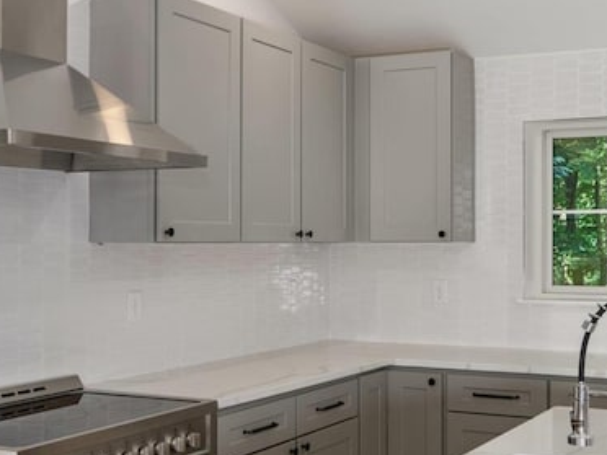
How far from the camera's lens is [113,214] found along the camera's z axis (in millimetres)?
3639

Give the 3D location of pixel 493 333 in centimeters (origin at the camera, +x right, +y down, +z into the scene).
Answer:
(96, 54, 491)

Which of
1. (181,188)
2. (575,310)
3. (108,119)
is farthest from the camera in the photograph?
(575,310)

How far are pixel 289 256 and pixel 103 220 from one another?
1.53m

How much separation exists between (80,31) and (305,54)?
1212mm

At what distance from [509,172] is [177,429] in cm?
244

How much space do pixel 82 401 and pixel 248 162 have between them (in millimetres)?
1258

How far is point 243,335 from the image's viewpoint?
15.2 feet

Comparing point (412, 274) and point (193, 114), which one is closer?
point (193, 114)

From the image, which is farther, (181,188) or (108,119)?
(181,188)

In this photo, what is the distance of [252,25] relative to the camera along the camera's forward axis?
4.13 meters

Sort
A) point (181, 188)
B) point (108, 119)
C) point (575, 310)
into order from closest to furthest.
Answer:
point (108, 119) → point (181, 188) → point (575, 310)

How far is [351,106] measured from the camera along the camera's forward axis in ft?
16.2

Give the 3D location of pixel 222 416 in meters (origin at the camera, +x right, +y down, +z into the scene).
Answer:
(-0.28, 0.67, 3.44)

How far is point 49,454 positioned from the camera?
2648 mm

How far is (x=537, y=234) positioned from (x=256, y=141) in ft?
5.28

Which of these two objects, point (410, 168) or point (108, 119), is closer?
point (108, 119)

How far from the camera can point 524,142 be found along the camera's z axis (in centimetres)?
488

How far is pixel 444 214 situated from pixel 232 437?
1.76m

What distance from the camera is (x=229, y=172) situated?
398 centimetres

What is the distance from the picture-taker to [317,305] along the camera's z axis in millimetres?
5263

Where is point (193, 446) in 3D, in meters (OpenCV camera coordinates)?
(-0.36, 0.72, 3.25)

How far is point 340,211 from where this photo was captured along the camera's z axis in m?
4.84
